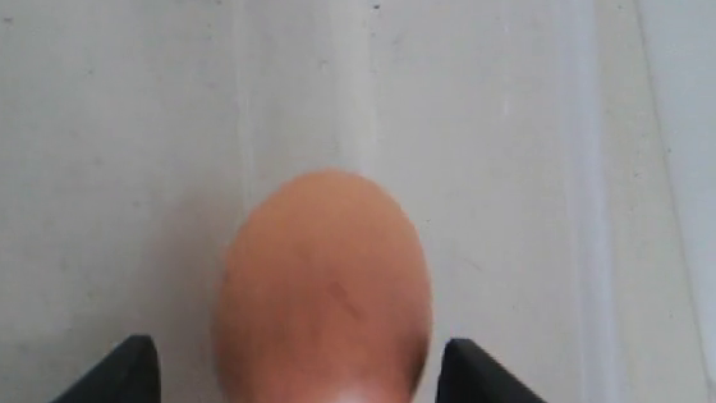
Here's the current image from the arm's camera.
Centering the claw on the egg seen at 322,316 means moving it 0cm to the right and 2cm up.
